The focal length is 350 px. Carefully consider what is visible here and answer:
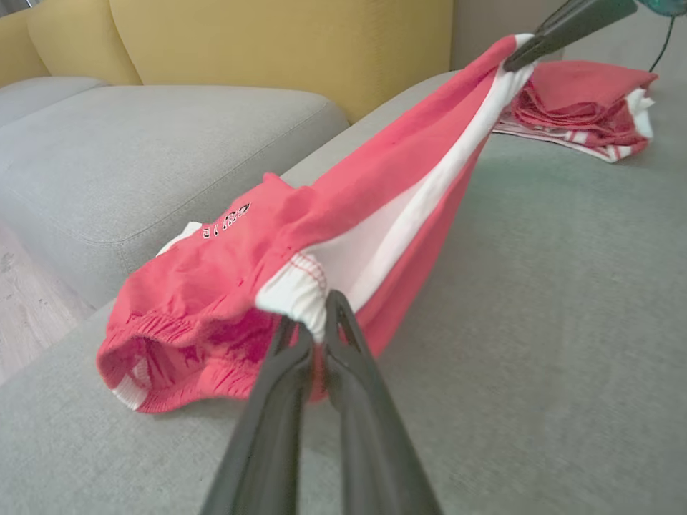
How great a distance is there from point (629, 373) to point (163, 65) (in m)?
1.413

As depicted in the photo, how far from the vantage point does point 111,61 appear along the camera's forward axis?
1.337 meters

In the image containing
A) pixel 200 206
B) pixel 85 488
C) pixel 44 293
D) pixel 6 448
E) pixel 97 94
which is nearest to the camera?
pixel 85 488

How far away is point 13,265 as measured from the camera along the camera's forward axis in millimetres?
1056

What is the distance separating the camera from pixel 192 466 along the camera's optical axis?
0.566ft

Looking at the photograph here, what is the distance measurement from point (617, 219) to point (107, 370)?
0.356 m

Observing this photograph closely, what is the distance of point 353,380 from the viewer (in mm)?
72

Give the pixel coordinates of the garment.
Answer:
[202, 300]

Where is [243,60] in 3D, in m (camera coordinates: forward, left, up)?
(0.888, 0.254, 0.502)

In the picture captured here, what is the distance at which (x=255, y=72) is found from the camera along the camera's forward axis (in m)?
0.884

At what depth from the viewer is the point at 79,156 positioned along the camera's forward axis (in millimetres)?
627

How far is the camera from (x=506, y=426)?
17.3 centimetres

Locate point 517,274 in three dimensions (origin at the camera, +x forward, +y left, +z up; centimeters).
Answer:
(24.0, -11.5, -1.2)

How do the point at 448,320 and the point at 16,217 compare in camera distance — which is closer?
the point at 448,320

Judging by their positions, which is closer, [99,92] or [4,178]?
[4,178]

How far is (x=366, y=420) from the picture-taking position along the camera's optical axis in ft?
0.209

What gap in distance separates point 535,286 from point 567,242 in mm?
52

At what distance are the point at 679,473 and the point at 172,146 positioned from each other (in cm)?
67.6
